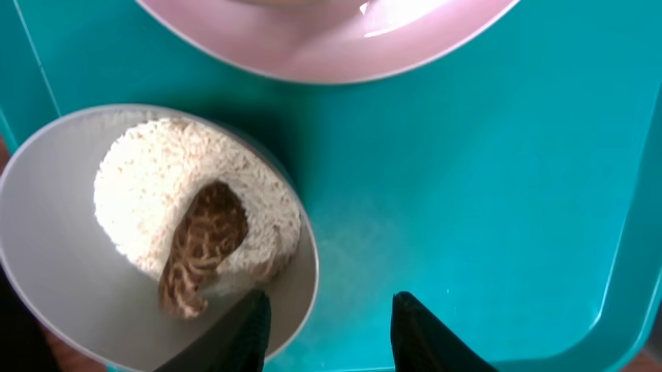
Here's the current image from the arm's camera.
**State whether the fingertips appear to the right or left of the grey bowl located at x=52, y=238 in the image. Answer in JSON.**
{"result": "right"}

**From the grey bowl located at x=52, y=238, is the pink plate located at x=331, y=52 down or up in the frame? Answer in JSON.**
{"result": "up"}

**From the camera's view, does the grey bowl located at x=52, y=238 sit to the right or to the left of the pink plate located at x=331, y=52? Answer in JSON.**
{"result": "left"}

**Will moving the gripper forward by 0.04 metres overshoot the pink plate located at x=331, y=52 at the fingertips? Answer in JSON.**
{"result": false}

